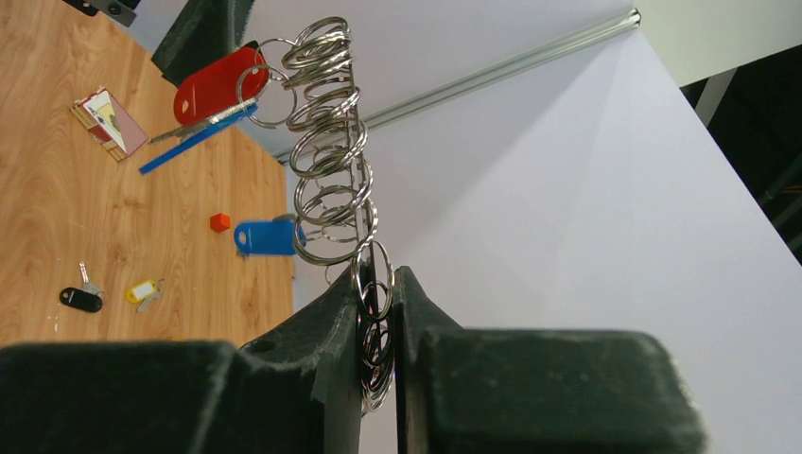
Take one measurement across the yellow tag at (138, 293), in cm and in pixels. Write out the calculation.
Real span ≈ 4.3 cm
Edge pixels: (127, 299), (156, 284)
Span in the image = √((156 - 127)² + (299 - 284)²) = 33 px
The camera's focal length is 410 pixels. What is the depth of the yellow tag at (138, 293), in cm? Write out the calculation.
Depth = focal length × real span / span in the image = 410 × 4.3 / 33 = 53.4 cm
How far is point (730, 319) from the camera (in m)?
0.66
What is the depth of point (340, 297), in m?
0.11
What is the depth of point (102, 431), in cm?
3.0
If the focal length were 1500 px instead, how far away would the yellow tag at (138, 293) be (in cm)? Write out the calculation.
Depth = focal length × real span / span in the image = 1500 × 4.3 / 33 = 195.5 cm
